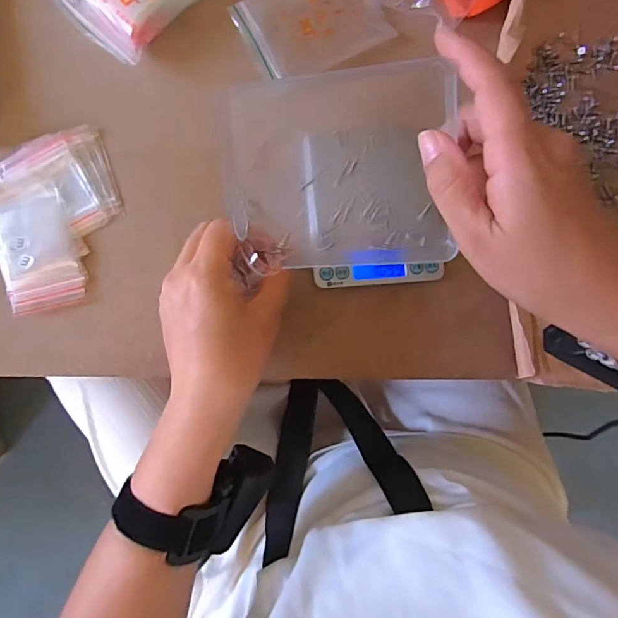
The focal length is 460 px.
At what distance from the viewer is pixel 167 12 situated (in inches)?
12.80

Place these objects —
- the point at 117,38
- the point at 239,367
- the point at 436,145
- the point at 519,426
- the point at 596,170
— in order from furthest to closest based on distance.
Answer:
the point at 519,426
the point at 596,170
the point at 117,38
the point at 239,367
the point at 436,145

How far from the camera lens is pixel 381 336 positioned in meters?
0.37

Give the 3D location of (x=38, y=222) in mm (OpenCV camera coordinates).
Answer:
(-203, -67, 331)

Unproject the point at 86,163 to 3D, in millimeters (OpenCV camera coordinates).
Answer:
(-171, -112, 333)

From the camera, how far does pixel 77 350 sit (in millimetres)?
346

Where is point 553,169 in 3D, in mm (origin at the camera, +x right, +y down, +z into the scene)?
(111, -65, 203)

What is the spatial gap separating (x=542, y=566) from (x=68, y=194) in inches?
14.79

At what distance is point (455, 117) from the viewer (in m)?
0.24

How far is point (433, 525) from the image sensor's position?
0.28 m

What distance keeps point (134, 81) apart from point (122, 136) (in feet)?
0.15

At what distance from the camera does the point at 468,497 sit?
0.38 metres

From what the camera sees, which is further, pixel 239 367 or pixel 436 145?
pixel 239 367

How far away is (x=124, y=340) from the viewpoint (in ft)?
1.16

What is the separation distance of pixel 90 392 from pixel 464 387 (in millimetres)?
380

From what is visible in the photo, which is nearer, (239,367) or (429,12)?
(239,367)

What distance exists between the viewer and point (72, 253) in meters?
0.34

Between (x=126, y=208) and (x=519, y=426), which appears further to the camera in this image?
(x=519, y=426)

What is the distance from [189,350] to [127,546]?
12.2 cm

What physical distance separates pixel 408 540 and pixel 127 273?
26.2 cm

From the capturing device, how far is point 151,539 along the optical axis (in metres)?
0.29

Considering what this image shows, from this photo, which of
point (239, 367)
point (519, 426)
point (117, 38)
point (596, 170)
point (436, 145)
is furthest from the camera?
point (519, 426)

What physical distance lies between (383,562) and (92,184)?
31.9 centimetres
